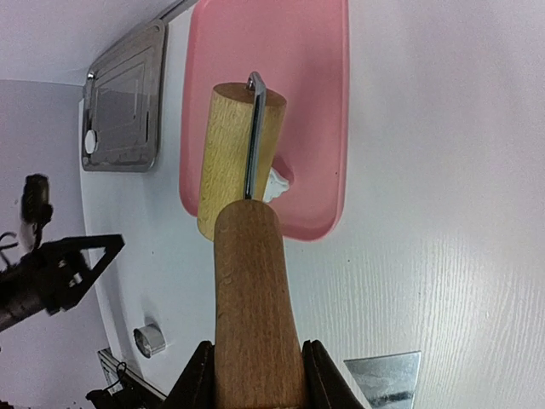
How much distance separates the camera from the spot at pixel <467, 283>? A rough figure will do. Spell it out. two hundred millimetres
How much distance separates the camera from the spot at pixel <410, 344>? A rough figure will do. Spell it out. two hundred thirty-one millimetres
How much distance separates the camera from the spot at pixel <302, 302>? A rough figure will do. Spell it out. two hundred ninety-seven millimetres
